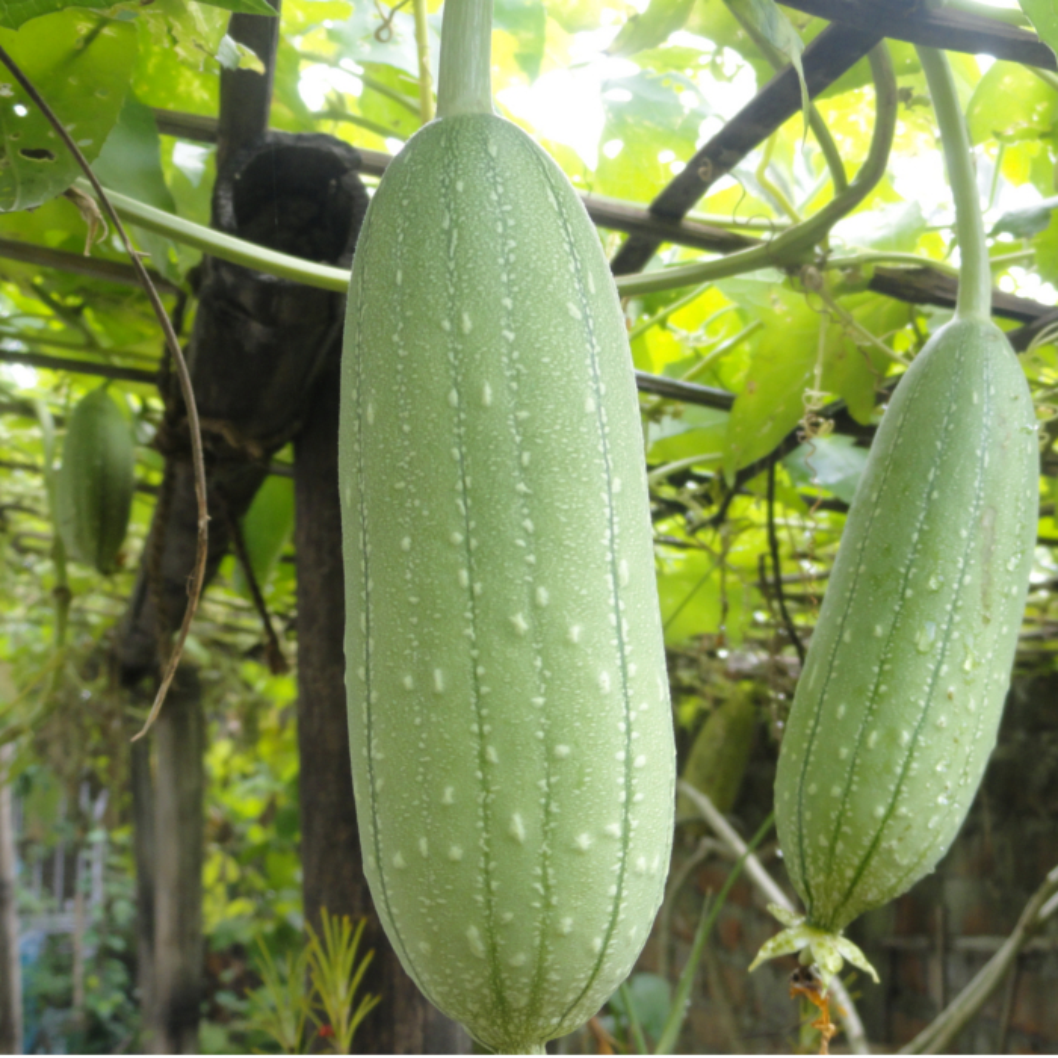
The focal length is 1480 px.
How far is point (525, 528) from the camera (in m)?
0.401
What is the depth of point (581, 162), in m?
0.706
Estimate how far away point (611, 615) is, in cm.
40.6
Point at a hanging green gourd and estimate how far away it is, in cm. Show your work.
Pixel: (912, 615)
Edge pixels: (829, 978), (942, 56)
Size in pixels = sqrt((942 - 829)**2 + (978 - 56)**2) = 929 px
Real size ~ 31.7 cm
Depth = focal length * real size / size in pixels = 1480 * 31.7 / 929 = 50.5 cm
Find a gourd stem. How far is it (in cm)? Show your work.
Pixel: (960, 189)
Edge pixels: (936, 50), (981, 316)
Size in pixels = sqrt((981 - 936)**2 + (316 - 50)**2) = 270 px
Real size ~ 9.6 cm
Depth = focal length * real size / size in pixels = 1480 * 9.6 / 270 = 52.6 cm
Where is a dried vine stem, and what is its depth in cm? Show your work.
Pixel: (779, 567)
Edge pixels: (768, 464), (801, 664)
Size in pixels = sqrt((801 - 768)**2 + (664 - 464)**2) = 203 px
Real size ~ 10.4 cm
Depth = focal length * real size / size in pixels = 1480 * 10.4 / 203 = 75.8 cm
